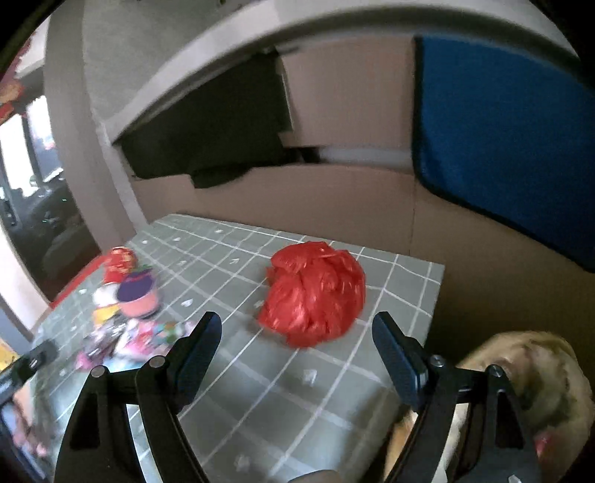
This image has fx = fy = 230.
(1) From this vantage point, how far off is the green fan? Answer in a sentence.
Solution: I'd need a view that shows the green fan, and this one doesn't.
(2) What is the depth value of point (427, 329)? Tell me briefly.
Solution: Close to 0.199 meters.
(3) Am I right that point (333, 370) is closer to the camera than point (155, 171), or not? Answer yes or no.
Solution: yes
